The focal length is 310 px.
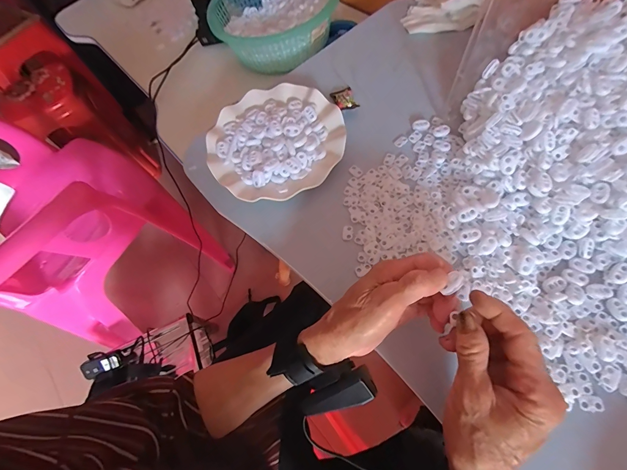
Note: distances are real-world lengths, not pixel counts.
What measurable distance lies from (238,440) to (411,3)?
729 mm

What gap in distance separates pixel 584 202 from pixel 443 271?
0.194 metres

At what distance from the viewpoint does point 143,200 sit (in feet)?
2.767

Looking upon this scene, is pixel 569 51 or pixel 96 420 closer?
pixel 96 420

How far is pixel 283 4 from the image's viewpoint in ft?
2.116

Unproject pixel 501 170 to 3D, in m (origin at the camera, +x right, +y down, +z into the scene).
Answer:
(0.213, -0.073, 0.356)

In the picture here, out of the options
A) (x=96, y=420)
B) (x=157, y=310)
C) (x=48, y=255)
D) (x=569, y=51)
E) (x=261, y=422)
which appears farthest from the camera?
(x=157, y=310)

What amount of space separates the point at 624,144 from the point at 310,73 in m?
0.392

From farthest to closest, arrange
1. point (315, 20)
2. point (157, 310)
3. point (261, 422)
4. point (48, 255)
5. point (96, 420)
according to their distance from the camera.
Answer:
1. point (157, 310)
2. point (48, 255)
3. point (315, 20)
4. point (261, 422)
5. point (96, 420)

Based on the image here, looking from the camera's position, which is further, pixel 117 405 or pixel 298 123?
pixel 298 123

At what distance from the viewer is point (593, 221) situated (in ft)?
1.051

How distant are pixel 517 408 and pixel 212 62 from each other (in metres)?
0.795

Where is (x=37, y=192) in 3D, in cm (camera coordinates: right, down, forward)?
(-80.9, -12.4, 91.9)

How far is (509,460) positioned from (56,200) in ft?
2.490

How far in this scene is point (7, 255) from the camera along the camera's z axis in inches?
21.55

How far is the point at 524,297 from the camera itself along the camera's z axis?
31.2 cm

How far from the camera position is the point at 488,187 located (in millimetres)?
359

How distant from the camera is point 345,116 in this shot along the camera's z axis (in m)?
0.443

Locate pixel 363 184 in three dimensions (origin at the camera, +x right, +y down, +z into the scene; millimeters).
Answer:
(64, -64, 398)

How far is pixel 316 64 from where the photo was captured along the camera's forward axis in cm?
48.8

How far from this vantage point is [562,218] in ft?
1.077

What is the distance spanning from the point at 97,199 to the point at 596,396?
78.6 centimetres

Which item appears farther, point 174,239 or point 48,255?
point 174,239
